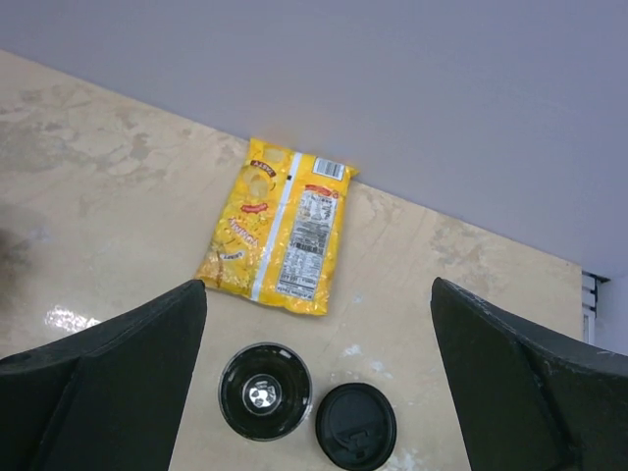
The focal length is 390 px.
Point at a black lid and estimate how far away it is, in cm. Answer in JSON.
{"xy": [356, 424], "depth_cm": 43.8}
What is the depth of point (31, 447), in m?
0.063
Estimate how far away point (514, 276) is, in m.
0.585
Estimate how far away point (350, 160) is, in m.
0.570
